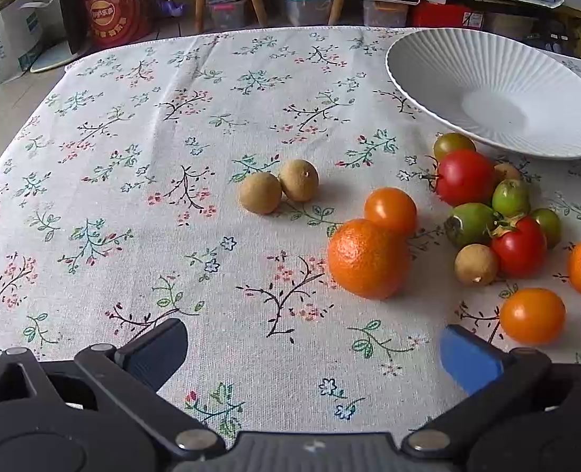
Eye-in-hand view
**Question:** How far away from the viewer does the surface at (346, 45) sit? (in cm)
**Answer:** 38.5

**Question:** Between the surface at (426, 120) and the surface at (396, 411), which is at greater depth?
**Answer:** surface at (426, 120)

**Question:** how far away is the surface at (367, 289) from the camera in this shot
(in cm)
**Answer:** 19.0

